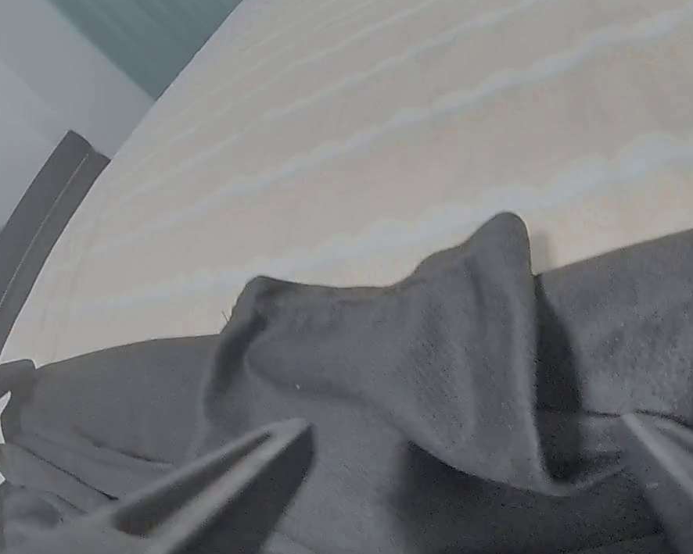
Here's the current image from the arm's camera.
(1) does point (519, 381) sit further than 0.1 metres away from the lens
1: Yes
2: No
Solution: 2
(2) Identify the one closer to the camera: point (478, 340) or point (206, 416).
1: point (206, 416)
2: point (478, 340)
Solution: 2
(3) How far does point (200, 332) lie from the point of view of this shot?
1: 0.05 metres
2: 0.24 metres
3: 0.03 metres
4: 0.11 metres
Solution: 2
